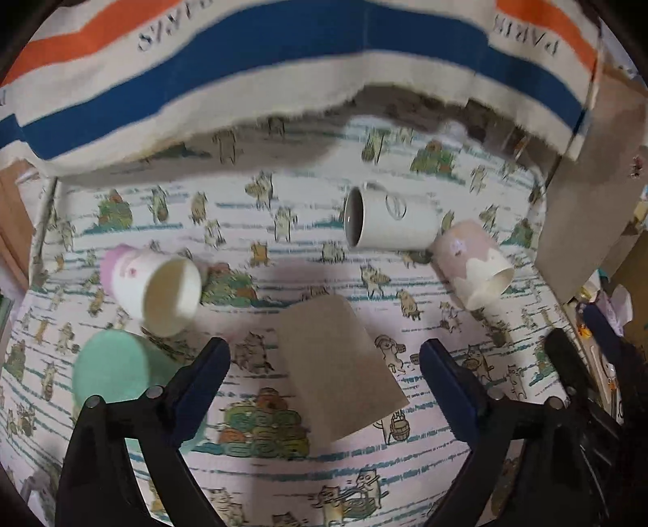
Input: I'm curious how wide the white mug is. Reply in plain English.
Output: Close to 2.9 inches.
Input: Which is the closer of the two, the cat-print cloth or the white mug? Reply in plain English.
Output: The cat-print cloth.
Input: Of the two, the pink-and-white cup at pixel (472,264) and the brown paper cup at pixel (335,365), which is closest to the camera? Reply in plain English.
Output: The brown paper cup is in front.
